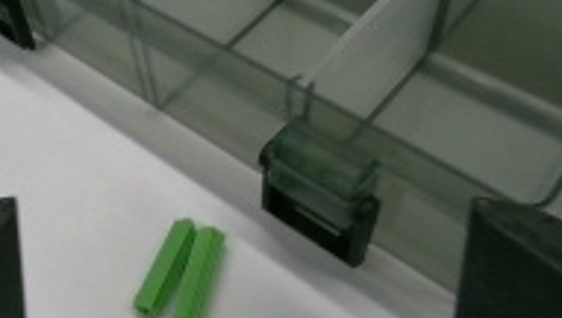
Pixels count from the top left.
> Are the camera and the point at (183,80) less than 14 inches apart? Write 1 for yes and 0 for no.
1
> Camera-to-point at (239,7) range in inches?
7.4
> What's the depth to the point at (51,36) in inches?
7.4
> Estimate depth: the point at (416,195). Measure in inches.
4.9
> Find the depth of the point at (495,222). Measure in inches.
3.5
> I want to know how far the point at (36,219) is from the camera. Measure in inches.
6.2
